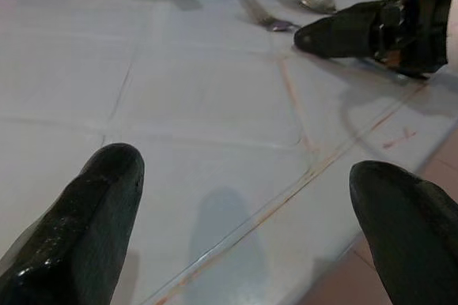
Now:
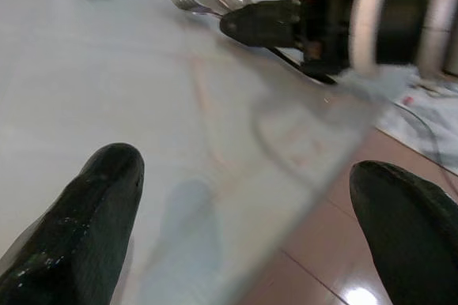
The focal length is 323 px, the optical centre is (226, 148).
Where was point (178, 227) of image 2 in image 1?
[278, 202]
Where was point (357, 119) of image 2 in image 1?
[454, 109]
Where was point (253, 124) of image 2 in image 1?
[342, 114]
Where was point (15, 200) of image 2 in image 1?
[144, 173]
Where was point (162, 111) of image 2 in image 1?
[256, 103]
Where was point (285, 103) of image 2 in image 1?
[374, 94]
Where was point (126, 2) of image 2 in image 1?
[216, 10]
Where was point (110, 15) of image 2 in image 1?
[203, 22]
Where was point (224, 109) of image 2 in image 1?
[313, 101]
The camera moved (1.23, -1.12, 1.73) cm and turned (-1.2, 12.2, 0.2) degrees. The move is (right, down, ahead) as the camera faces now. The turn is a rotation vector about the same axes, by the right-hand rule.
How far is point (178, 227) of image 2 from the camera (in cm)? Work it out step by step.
Match in image 1: (278, 202)
Lens distortion: small
With the camera's turn undone = (278, 202) rotated by (1.2, -12.2, -0.2) degrees = (209, 194)
Disparity in y = 194 − 227 = -33 px
Pixels from centre = 194 − 148 = 46 px
Depth = (focal length × move down − pixels from centre × move ahead) / disparity = (323 × (-1.12) − 46 × 1.73) / (-33) = (-361.76 − 79.58) / (-33) = -441.34 / (-33) = 13.4 cm
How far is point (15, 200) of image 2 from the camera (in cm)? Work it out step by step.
Match in image 1: (144, 173)
Lens distortion: small
With the camera's turn undone = (144, 173) rotated by (1.2, -12.2, -0.2) degrees = (66, 168)
Disparity in x = 66 − 15 = 51 px
Pixels from centre = 66 − 226 = -160 px
Depth = (focal length × move right − pixels from centre × move ahead) / disparity = (323 × 1.23 − (-160) × 1.73) / 51 = (397.29 − (-276.8)) / 51 = 674.09 / 51 = 13.2 cm
